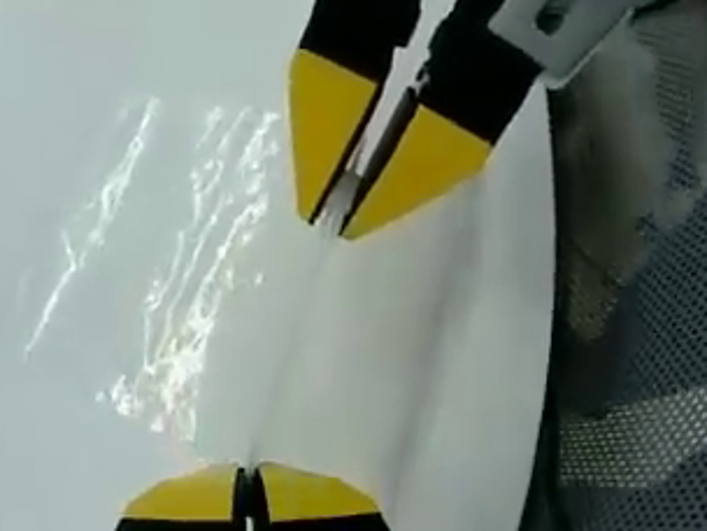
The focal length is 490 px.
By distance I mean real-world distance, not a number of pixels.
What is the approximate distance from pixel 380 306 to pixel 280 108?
0.127m

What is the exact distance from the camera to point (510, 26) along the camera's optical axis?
0.102m

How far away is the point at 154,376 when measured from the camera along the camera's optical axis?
0.207 meters

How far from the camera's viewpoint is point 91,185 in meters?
0.256

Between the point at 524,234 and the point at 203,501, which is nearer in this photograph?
the point at 203,501

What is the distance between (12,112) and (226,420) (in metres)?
0.288

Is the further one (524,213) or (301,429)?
(524,213)

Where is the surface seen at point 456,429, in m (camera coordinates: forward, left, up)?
(0.187, -0.044, -0.065)

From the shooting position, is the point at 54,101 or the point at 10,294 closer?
the point at 10,294

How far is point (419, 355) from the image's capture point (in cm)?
20.2

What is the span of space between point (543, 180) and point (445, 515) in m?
0.158

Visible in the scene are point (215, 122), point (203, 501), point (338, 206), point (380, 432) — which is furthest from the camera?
point (215, 122)

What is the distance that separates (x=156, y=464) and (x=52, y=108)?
259mm

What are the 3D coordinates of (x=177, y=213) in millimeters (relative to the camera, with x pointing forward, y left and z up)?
(243, 91, 27)

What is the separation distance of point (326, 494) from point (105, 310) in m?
0.173

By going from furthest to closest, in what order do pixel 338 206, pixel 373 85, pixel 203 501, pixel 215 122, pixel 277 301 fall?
pixel 215 122, pixel 277 301, pixel 338 206, pixel 373 85, pixel 203 501

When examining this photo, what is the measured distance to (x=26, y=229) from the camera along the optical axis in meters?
0.248

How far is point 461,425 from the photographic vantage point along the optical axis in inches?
7.40

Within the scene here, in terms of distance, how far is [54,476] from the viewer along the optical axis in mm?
187

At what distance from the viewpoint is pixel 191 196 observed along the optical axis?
0.808ft

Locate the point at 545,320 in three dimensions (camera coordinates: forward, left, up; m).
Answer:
(0.202, -0.084, -0.024)

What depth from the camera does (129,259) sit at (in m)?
0.233

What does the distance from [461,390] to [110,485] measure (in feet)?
0.519
